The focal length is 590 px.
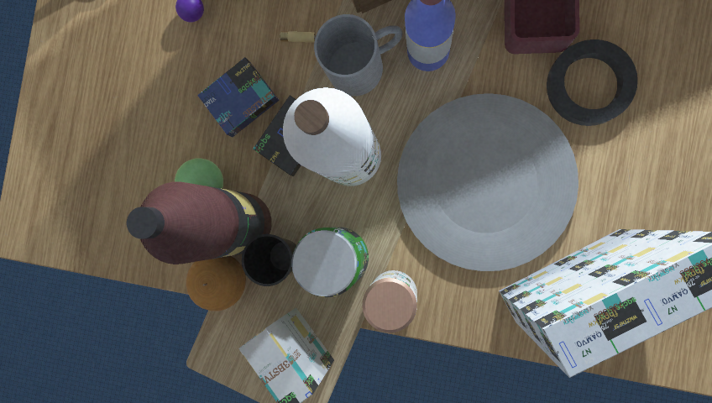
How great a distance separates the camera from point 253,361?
2.220 ft

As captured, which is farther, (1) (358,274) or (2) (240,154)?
(2) (240,154)

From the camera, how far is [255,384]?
0.846 metres

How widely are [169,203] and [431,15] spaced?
34.7 centimetres

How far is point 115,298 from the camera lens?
1693 mm

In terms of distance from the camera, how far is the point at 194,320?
1665 mm

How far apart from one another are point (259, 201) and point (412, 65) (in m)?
0.291

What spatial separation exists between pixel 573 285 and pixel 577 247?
0.198 metres

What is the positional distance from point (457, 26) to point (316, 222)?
34.1cm

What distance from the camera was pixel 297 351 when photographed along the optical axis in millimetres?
721

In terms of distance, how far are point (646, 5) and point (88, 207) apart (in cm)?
85.1

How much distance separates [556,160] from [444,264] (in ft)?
0.682

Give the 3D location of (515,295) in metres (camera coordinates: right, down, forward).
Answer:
(0.195, 0.116, 0.724)

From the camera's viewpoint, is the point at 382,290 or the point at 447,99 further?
the point at 447,99

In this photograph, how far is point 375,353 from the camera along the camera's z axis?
1606 mm

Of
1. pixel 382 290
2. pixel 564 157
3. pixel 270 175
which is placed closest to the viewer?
pixel 382 290

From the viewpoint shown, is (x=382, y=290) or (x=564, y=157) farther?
(x=564, y=157)

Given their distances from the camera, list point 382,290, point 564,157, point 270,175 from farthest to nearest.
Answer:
point 270,175
point 564,157
point 382,290

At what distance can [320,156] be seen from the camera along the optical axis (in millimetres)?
587

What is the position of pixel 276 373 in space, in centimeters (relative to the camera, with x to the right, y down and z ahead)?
(-9.1, 19.6, 67.3)

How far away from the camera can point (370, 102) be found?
2.766ft

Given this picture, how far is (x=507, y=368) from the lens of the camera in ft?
5.141

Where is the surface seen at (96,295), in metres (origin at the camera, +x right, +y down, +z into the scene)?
(-0.749, 0.270, 1.699)
